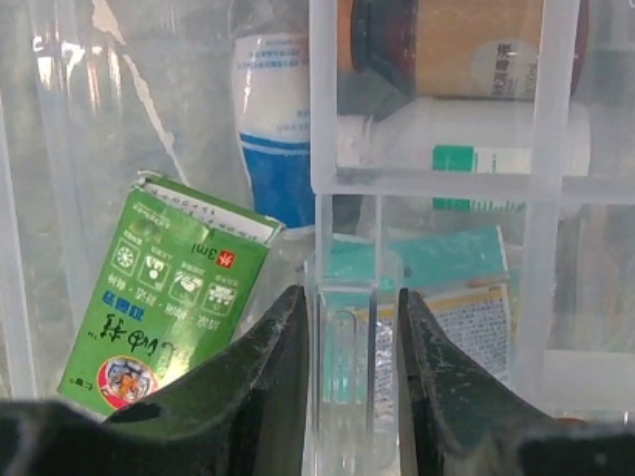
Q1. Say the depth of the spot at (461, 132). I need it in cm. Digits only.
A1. 20.8

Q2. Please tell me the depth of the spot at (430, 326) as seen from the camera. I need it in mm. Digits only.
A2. 112

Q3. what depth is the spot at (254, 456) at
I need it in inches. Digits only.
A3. 3.1

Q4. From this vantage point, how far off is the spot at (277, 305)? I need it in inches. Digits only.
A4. 5.1

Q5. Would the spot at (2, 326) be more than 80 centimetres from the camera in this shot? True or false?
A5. false

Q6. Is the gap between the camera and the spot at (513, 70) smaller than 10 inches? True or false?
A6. true

